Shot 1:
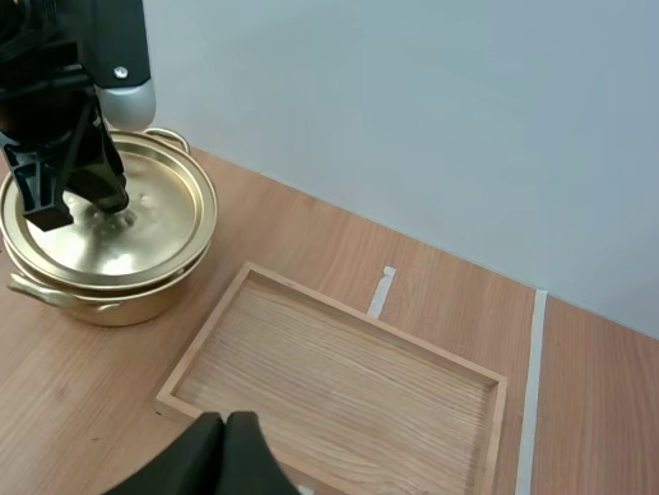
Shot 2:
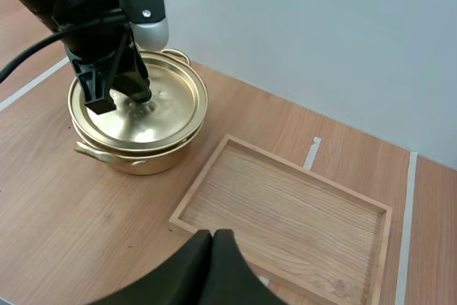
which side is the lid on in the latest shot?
left
